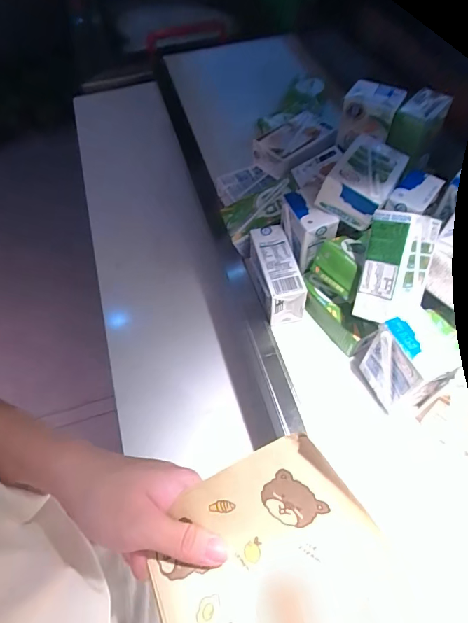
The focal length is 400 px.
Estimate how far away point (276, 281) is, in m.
0.467
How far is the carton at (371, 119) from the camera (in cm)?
51.0
